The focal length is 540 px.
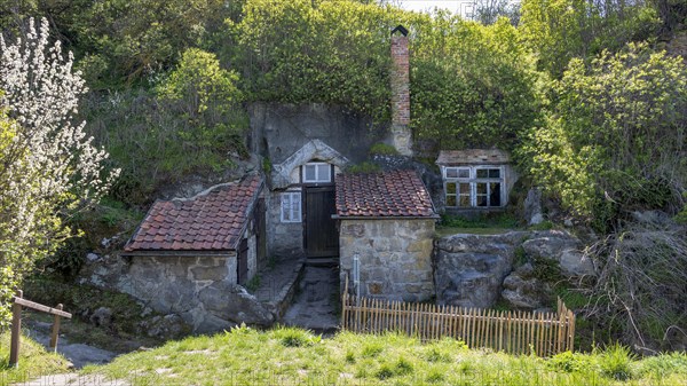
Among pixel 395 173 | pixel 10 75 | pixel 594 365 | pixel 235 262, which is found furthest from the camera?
pixel 395 173

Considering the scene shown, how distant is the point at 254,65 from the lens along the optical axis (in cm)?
1559

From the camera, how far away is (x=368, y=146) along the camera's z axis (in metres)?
15.1

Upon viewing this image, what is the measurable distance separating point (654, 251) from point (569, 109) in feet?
12.8

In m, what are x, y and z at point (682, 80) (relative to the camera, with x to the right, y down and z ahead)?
(6.73, -2.22, 10.77)

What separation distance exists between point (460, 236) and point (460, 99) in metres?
4.78

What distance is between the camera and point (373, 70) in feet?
49.5

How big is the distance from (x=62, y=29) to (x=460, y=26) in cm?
1202

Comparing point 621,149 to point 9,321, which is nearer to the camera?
point 9,321

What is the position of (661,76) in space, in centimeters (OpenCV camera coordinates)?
(640, -235, 1095)

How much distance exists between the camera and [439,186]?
14711 millimetres

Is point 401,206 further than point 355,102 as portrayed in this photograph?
No

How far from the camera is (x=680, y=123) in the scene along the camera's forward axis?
10875mm

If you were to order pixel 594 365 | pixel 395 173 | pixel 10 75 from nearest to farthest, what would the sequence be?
pixel 594 365 → pixel 10 75 → pixel 395 173

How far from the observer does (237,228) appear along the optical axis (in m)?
11.2

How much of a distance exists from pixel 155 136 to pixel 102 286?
4229 mm

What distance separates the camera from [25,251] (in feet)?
26.3

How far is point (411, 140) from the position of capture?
49.2ft

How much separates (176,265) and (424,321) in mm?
5013

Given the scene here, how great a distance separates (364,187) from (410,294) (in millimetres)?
2916

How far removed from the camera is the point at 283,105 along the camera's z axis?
15273 mm

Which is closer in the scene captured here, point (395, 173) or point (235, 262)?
point (235, 262)

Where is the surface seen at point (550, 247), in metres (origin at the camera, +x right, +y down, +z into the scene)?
(4.29, 1.14, 11.27)
